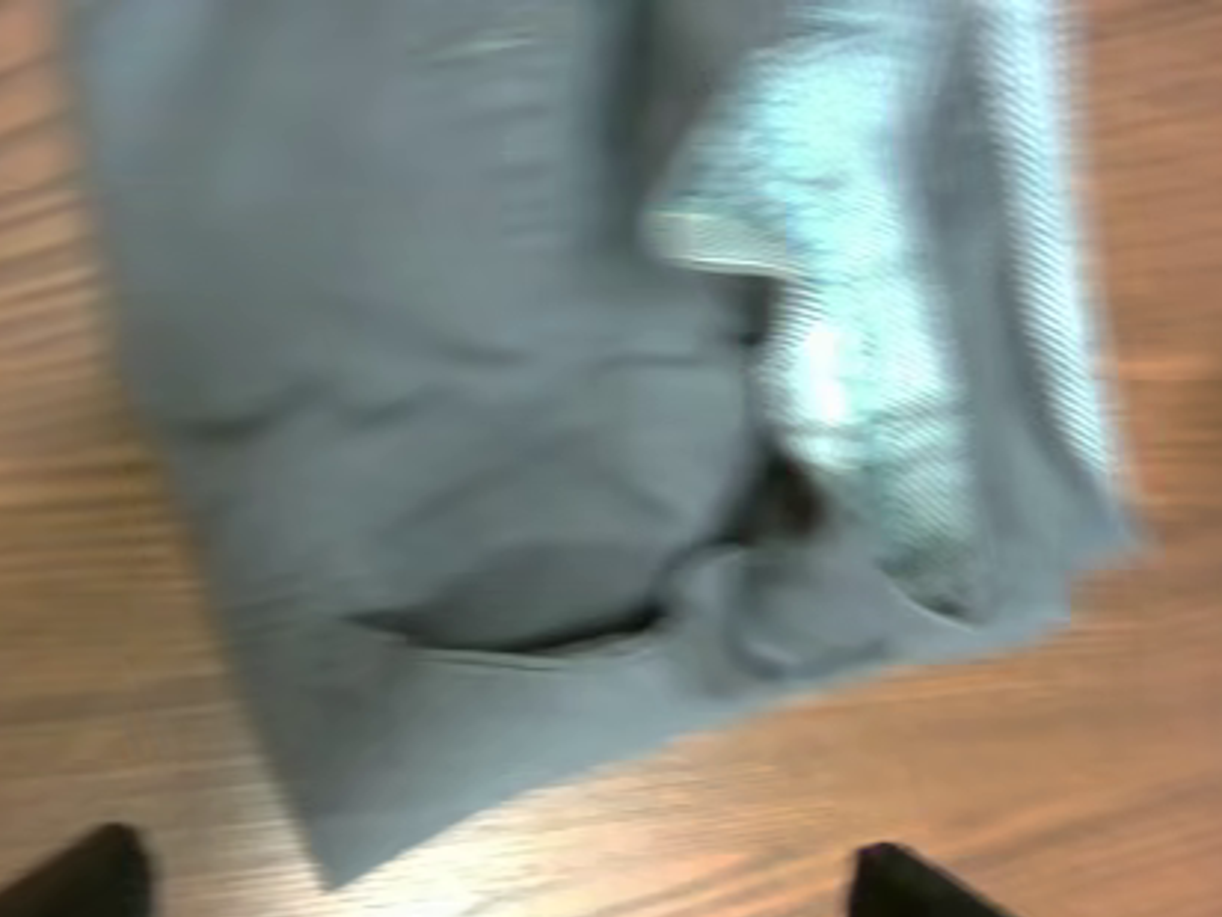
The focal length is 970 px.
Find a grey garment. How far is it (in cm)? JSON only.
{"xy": [538, 577], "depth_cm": 30.5}
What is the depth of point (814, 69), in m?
0.262
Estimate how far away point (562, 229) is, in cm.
28.0
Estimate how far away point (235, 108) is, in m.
0.259
